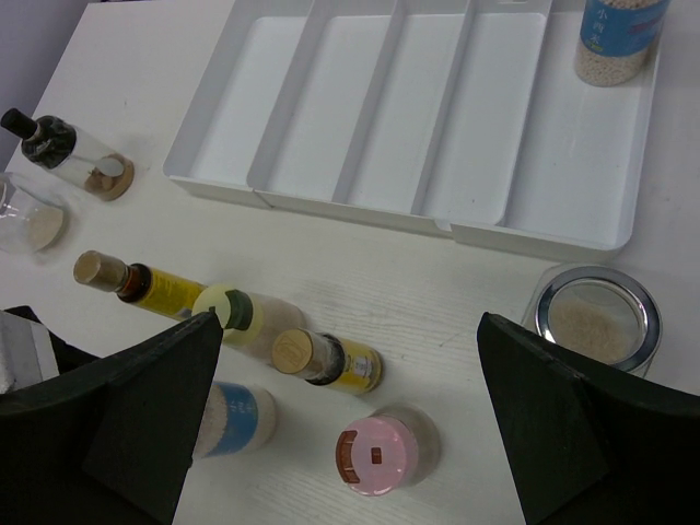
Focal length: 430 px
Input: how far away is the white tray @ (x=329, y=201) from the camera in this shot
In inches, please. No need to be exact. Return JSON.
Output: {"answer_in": 16}
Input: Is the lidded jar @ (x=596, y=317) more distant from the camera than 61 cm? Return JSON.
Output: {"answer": false}
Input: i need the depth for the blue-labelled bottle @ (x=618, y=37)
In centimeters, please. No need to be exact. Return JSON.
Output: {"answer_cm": 35}
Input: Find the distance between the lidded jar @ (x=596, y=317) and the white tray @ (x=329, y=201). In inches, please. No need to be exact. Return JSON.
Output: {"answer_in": 10}
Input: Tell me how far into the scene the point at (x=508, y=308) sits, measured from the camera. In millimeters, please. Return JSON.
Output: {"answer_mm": 370}
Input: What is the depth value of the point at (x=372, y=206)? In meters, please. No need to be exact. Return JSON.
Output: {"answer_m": 0.44}
